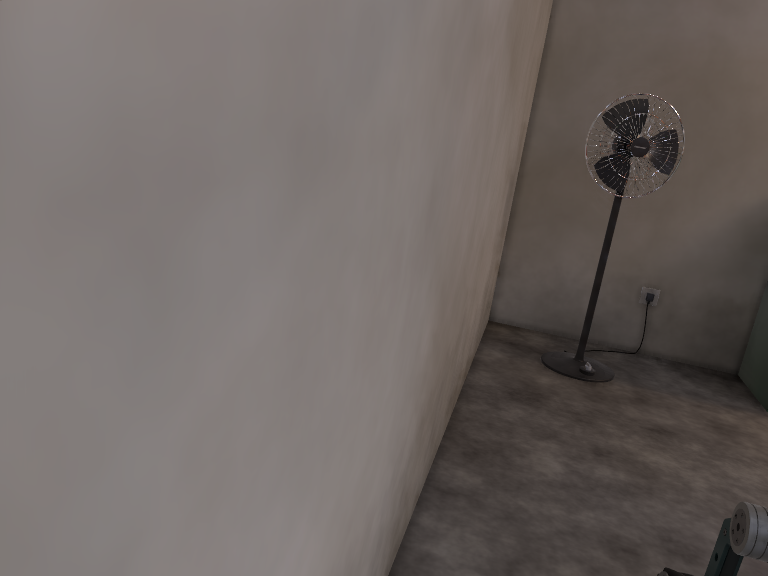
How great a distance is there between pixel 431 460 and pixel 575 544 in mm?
441

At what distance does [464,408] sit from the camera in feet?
7.485

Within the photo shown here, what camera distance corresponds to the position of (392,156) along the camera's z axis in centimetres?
65.4

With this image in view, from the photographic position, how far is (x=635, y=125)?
256.8cm

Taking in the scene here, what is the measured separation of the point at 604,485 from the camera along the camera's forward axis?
190.3cm

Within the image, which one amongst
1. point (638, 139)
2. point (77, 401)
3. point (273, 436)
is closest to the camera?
point (77, 401)

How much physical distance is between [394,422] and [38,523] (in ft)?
2.661

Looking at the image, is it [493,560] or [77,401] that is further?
[493,560]

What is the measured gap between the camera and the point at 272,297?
421 mm

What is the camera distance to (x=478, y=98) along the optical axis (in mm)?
1196

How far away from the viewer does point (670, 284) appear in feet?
10.286

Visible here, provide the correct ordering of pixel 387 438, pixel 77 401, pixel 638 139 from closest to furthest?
1. pixel 77 401
2. pixel 387 438
3. pixel 638 139

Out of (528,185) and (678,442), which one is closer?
(678,442)

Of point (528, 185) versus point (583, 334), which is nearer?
point (583, 334)

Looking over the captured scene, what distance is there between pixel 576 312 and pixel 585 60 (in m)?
1.231

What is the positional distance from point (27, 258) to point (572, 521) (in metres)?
1.726

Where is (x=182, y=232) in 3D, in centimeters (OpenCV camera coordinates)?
(-9.4, -2.6, 29.8)

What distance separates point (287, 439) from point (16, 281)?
334 millimetres

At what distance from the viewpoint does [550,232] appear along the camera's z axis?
323.0 centimetres

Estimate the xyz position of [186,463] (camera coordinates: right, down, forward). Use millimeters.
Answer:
(-109, 97, 351)

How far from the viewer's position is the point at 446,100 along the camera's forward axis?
0.882m

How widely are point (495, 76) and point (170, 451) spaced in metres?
1.240

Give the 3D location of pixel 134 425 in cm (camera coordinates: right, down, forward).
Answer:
(-11.4, 6.3, 29.3)
